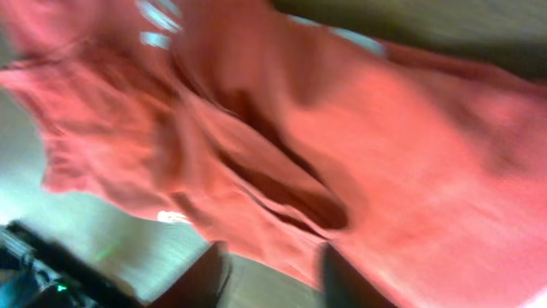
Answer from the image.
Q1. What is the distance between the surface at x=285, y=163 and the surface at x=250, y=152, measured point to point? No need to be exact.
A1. About 2 cm.

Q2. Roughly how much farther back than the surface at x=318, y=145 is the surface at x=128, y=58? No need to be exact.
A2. About 5 cm.

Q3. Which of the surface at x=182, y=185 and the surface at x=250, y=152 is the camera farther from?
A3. The surface at x=182, y=185.

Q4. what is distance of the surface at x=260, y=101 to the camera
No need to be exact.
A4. About 15 cm.

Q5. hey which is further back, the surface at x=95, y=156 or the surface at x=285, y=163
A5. The surface at x=95, y=156.

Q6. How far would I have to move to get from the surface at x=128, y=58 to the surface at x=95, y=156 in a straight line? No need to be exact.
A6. About 15 cm.

